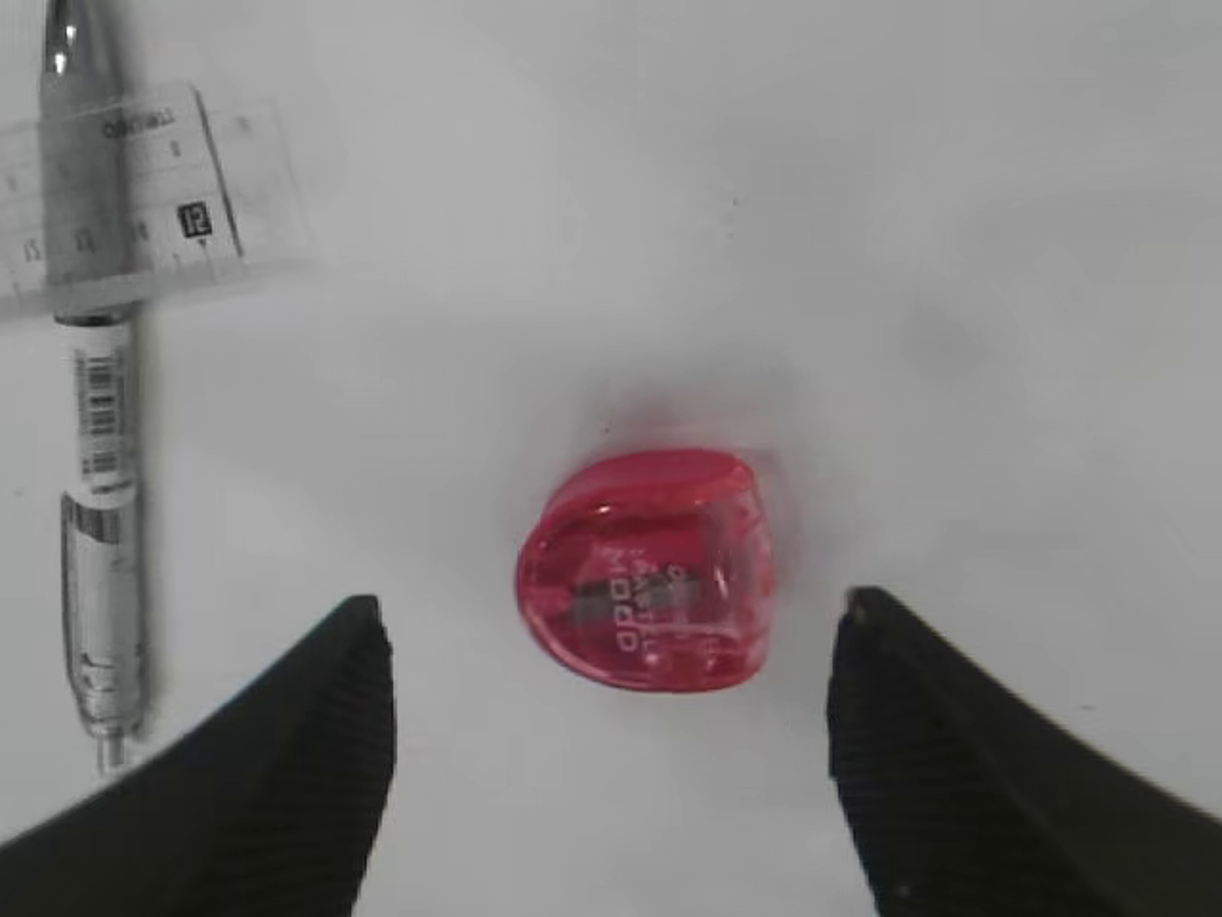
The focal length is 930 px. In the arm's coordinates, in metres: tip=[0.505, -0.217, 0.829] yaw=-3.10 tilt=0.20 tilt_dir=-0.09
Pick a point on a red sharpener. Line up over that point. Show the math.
Red sharpener: pixel (650, 566)
Going straight down, the gripper lands at: (634, 526)
Offset right in the picture: about 0.003 m
Offset up in the picture: about -0.007 m
Picture right, in the arm's axes = (cos(yaw), sin(yaw)) = (cos(-3.10), sin(-3.10)) = (-0.999, -0.042)
Picture up, in the arm's axes = (-sin(yaw), cos(yaw)) = (0.042, -0.999)
Move = offset right * picture right + offset up * picture up = 0.003 * (-0.999, -0.042) + (-0.007) * (0.042, -0.999) = (-0.003, 0.007) m
New position = tip + move = (0.505, -0.217) + (-0.003, 0.007) = (0.502, -0.210) m
Length of the move = sqrt((-0.003)^2 + 0.007^2) = 0.008 m
Lined up to begin with (within 0.02 m)? 0.008 < 0.02, so yes
